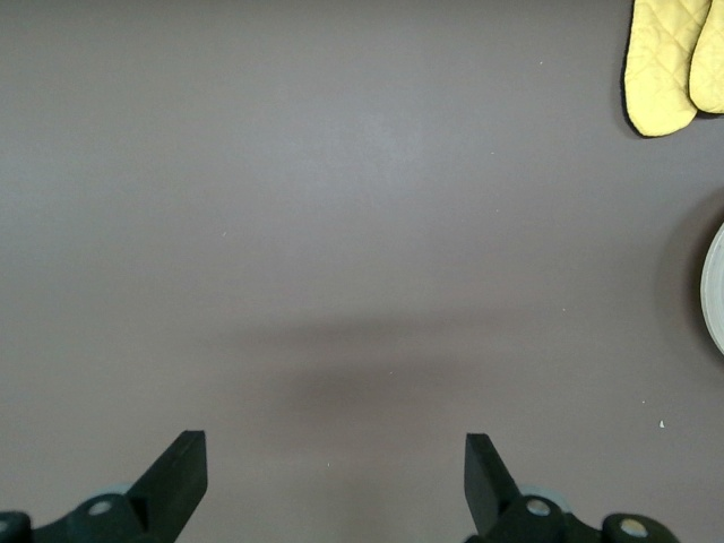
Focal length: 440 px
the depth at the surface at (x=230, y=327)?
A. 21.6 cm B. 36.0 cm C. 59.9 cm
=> C
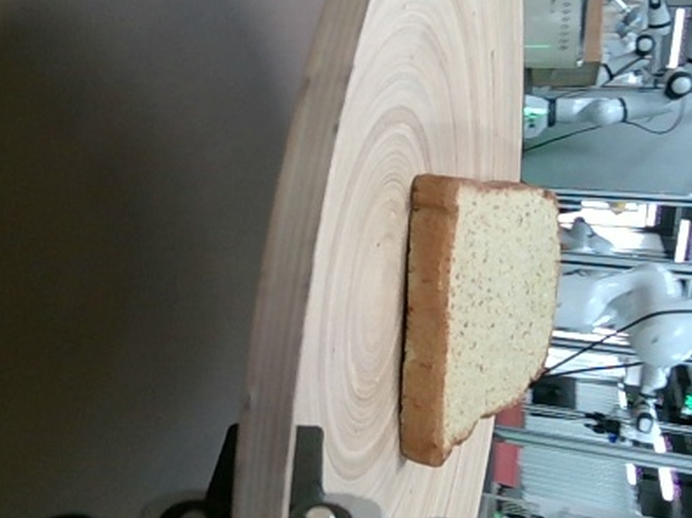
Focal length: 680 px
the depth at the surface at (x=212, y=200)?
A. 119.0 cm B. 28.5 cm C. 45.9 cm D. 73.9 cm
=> B
